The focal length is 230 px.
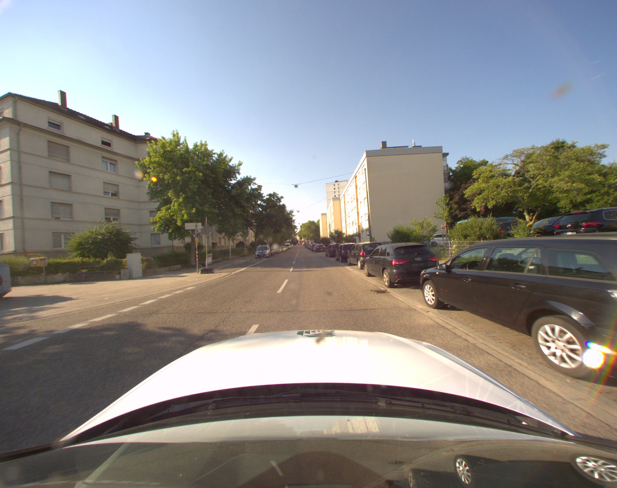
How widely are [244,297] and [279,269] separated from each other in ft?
28.2

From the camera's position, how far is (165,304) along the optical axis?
6.47 meters

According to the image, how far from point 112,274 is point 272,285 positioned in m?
10.0

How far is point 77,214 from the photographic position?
24.6 metres

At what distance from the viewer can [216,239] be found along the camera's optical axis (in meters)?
48.2

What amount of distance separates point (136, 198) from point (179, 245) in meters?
7.82

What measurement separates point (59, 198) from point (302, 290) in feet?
98.8

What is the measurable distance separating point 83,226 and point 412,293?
109 ft

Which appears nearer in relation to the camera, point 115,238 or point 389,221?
point 115,238

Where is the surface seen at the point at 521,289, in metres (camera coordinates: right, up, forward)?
(2.66, -0.59, 2.94)

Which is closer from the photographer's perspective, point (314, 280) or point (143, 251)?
point (314, 280)

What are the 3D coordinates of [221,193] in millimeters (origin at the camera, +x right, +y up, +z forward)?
(-8000, 4278, 20307)

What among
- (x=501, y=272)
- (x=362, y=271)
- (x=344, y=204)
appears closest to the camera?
(x=501, y=272)

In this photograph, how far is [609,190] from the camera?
29272mm

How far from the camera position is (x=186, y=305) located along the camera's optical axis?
6.26 metres

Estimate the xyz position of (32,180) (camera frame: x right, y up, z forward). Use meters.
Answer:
(-26.25, 5.73, 21.59)

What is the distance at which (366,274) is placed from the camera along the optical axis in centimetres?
1062

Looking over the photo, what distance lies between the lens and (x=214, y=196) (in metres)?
19.4

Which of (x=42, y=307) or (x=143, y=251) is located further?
(x=143, y=251)

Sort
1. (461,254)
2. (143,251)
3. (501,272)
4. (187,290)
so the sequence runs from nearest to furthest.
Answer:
(501,272) → (461,254) → (187,290) → (143,251)

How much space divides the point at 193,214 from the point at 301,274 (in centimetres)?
993

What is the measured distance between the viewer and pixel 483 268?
12.1 ft

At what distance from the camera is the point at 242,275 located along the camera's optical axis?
1304 centimetres
